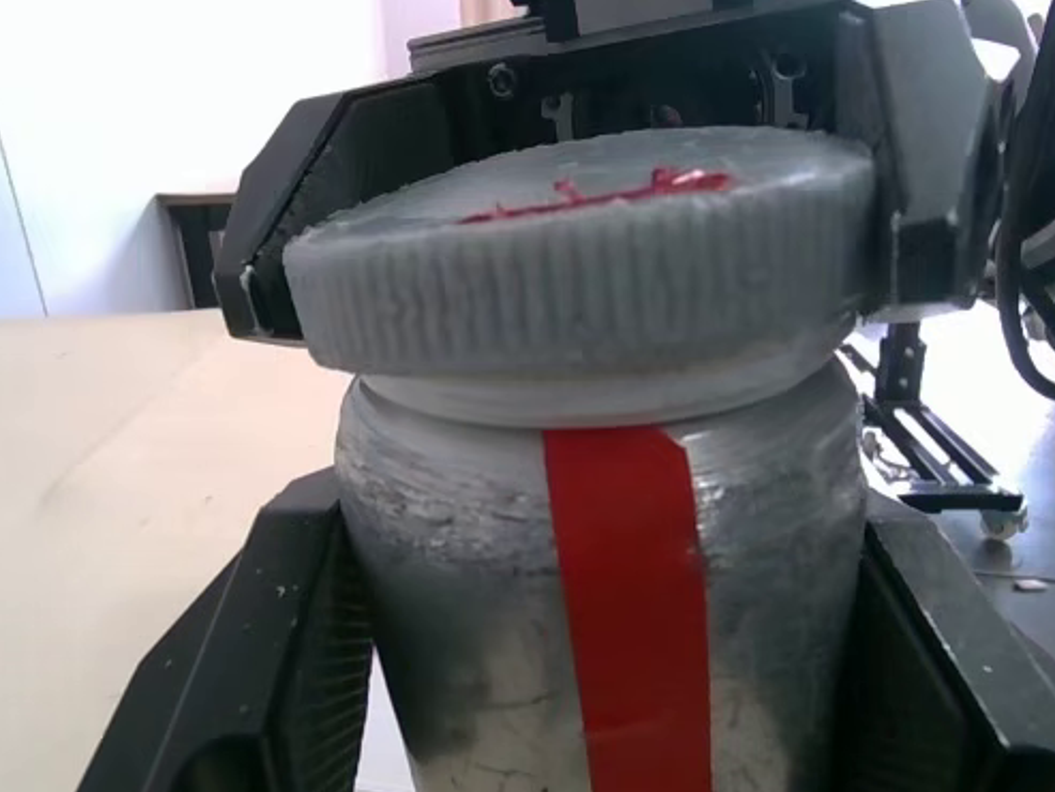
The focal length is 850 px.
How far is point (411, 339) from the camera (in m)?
0.060
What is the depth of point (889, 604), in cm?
6.7
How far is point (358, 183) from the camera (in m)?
0.094
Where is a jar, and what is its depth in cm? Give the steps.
Position in the image: (600, 730)
Edge pixels: (349, 536), (861, 536)
Span in pixels = 861 - 349 = 512 px
Physical span ~ 4.3 cm
Depth = focal length * physical span / span in pixels = 850 * 4.3 / 512 = 7.1 cm
